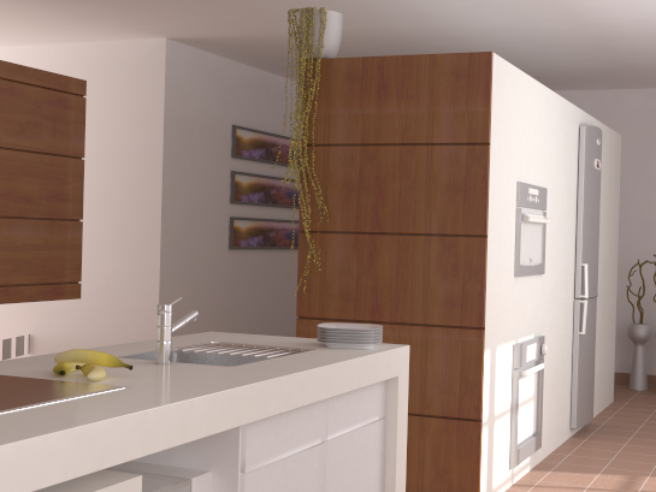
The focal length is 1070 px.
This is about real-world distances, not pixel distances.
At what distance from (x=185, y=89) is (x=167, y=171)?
0.62 m

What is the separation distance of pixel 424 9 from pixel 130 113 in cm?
235

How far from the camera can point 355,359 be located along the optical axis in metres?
3.36

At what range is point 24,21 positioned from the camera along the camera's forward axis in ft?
22.5

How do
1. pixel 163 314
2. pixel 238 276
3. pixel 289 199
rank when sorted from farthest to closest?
pixel 289 199
pixel 238 276
pixel 163 314

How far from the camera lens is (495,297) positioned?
476cm

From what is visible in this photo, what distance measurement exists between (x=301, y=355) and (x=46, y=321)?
469cm

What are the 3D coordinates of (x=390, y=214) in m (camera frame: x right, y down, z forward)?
(0.28, -0.14, 4.78)

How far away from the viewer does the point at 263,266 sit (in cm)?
868

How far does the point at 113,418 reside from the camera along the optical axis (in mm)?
2186

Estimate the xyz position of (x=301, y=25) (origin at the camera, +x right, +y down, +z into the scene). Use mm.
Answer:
(-121, -1008, 4888)

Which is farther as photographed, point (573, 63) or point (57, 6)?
point (573, 63)

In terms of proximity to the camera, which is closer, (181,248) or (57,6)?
(57,6)

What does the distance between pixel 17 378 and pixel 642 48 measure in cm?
552

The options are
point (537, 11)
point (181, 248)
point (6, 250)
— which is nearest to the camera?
point (6, 250)

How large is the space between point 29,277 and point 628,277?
4994 millimetres

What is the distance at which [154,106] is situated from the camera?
24.0 feet

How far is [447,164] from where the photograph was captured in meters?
4.67

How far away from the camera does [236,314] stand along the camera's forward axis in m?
8.30

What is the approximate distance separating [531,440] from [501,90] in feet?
5.98

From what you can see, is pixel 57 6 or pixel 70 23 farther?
pixel 70 23

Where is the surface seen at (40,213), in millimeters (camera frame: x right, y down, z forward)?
(-1489, -169, 5572)

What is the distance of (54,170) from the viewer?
5.67m
